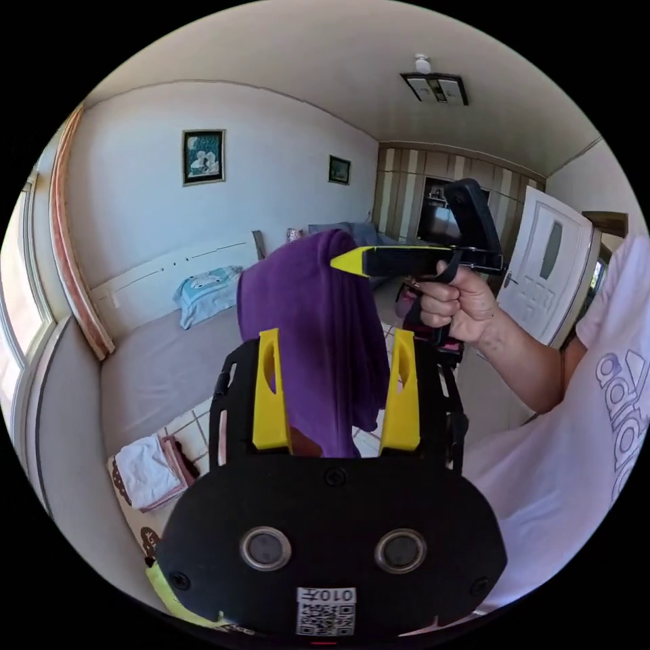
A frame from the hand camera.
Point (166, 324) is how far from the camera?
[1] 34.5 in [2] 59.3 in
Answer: [2] 59.3 in
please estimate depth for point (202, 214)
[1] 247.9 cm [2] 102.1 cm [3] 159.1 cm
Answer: [3] 159.1 cm
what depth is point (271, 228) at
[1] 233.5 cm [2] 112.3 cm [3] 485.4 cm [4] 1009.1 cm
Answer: [1] 233.5 cm
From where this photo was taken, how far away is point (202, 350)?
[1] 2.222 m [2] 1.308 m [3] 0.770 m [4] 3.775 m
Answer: [2] 1.308 m
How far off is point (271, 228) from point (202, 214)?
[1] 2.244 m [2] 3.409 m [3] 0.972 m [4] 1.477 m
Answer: [3] 0.972 m
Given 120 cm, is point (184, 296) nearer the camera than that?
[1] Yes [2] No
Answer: [2] No
